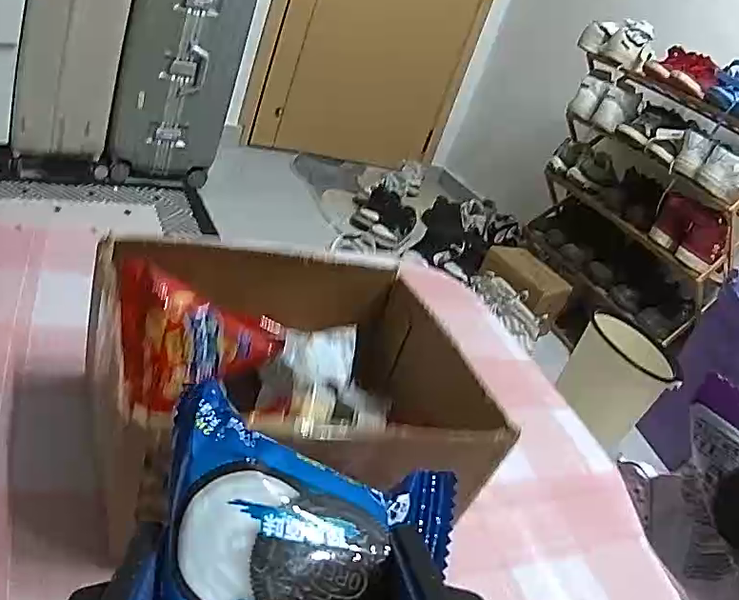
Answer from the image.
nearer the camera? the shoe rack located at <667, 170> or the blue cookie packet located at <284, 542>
Weighing the shoe rack located at <667, 170> against the blue cookie packet located at <284, 542> for camera distance, the nearer is the blue cookie packet.
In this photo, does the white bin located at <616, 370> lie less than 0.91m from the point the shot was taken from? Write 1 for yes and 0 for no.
0
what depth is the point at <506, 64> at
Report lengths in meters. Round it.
The distance between the lens and the point at <506, 64> is 2.5m.
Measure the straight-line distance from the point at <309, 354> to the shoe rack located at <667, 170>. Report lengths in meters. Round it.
The distance from the point at <309, 354> to the shoe rack located at <667, 170> is 1.5m.
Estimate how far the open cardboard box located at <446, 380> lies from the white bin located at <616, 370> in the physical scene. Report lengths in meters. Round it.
The actual distance between the white bin located at <616, 370> and the open cardboard box located at <446, 380> is close to 1.0m.
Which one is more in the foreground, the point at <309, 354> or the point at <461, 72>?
For the point at <309, 354> versus the point at <461, 72>, closer to the camera is the point at <309, 354>.
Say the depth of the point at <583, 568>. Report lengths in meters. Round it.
The point at <583, 568> sits 0.4m from the camera.
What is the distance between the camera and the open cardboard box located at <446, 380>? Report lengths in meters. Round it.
The distance between the lens and the open cardboard box located at <446, 380> is 0.3m.
